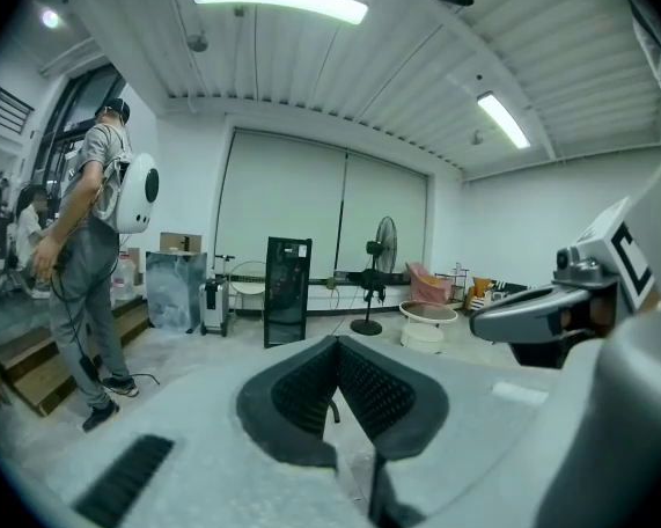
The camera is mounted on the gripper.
measured distance pixel (460, 163) to pixel (396, 297) (meters) ... 3.10
black panel pixel ... (287, 288)
farthest of pixel (338, 210) and pixel (233, 214) ... pixel (338, 210)
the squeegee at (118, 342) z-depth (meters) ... Can't see any squeegee.
